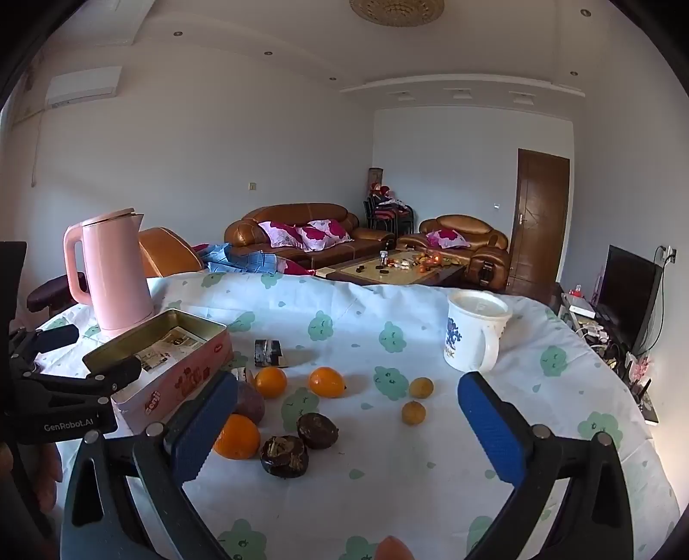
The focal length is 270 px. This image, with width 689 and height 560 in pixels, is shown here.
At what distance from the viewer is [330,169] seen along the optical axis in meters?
3.677

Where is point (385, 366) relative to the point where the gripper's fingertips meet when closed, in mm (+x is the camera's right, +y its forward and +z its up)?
(51, 228, -61)

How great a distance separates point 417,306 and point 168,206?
261.5 cm

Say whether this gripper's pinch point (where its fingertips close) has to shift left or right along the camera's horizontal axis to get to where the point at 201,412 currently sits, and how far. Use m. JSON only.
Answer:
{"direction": "left", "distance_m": 0.051}

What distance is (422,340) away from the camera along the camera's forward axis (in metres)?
0.424

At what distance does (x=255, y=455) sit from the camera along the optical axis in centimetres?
20.8

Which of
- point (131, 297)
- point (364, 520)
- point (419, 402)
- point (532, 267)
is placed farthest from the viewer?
point (532, 267)

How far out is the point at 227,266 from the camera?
1.357m

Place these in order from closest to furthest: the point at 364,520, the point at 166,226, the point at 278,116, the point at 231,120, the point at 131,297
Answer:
the point at 364,520, the point at 131,297, the point at 166,226, the point at 231,120, the point at 278,116

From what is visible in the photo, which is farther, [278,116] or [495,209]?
[495,209]

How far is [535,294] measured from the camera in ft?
9.853

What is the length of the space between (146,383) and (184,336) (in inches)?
5.01

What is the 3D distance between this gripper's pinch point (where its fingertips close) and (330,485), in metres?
0.140

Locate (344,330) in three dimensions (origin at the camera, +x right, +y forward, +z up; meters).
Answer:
(-0.006, 0.449, -0.057)

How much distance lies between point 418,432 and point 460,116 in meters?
4.760

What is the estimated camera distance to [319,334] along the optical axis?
43.8 cm

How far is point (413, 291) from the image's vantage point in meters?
0.476

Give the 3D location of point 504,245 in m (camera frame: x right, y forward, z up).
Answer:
(2.237, 3.259, 0.735)

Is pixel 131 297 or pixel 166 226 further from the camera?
pixel 166 226

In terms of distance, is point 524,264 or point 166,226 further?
point 524,264

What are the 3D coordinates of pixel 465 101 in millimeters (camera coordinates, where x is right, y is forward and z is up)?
(1884, 3041, 3124)

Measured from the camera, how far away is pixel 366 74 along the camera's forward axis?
2.795 m

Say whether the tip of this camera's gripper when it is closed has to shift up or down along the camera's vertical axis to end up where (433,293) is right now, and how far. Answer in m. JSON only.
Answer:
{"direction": "up", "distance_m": 0.043}

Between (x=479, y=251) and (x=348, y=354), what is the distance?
330.2cm

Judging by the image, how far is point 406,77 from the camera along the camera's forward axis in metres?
2.764

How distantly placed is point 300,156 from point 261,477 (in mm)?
3707

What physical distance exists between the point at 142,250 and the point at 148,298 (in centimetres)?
106.5
